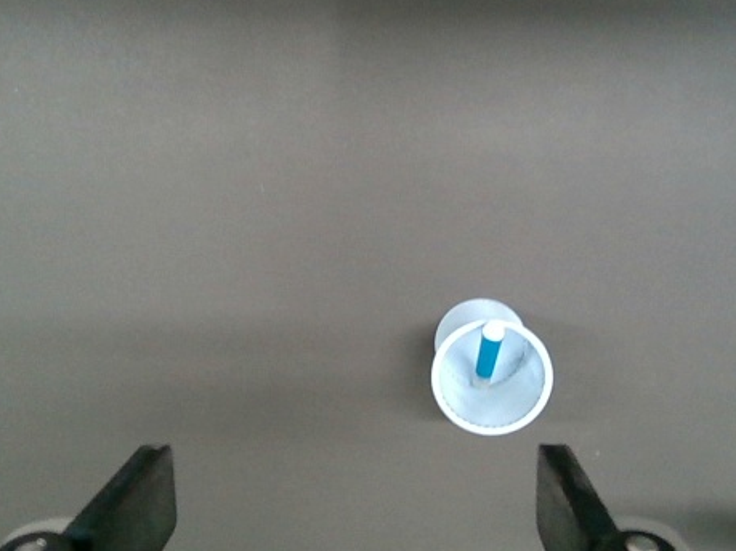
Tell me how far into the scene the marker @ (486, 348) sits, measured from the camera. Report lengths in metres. 0.481 m, roughly.
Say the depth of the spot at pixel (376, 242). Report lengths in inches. Approximately 22.0 in.
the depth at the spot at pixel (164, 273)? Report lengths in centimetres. I'd say 57.9 cm.
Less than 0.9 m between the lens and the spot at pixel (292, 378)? Yes.
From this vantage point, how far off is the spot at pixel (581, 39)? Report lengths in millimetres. That's 513 mm.
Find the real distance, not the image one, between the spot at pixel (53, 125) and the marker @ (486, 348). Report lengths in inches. They're about 17.0 in apart.
